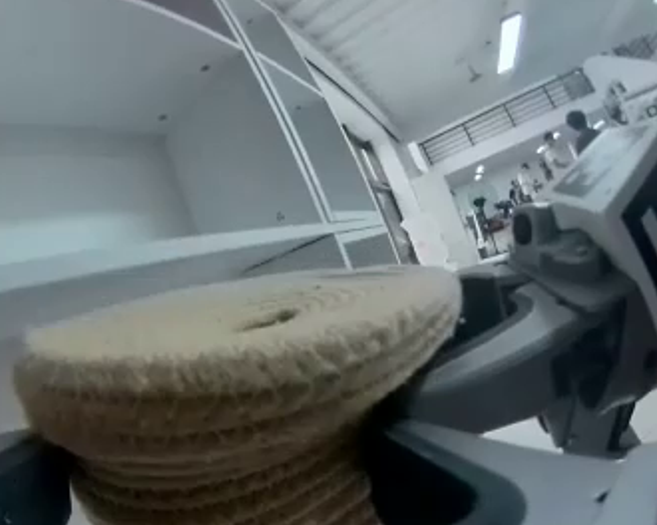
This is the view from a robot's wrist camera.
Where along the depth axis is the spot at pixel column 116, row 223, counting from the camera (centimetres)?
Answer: 37.5 centimetres.
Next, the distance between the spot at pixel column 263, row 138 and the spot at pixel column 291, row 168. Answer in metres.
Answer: 0.066 metres.
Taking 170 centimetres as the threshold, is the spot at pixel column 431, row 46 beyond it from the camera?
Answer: Yes.
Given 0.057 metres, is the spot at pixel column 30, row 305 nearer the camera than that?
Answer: No.
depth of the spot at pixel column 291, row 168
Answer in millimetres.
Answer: 414 millimetres.
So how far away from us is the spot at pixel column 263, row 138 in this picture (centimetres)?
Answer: 42.2 centimetres.
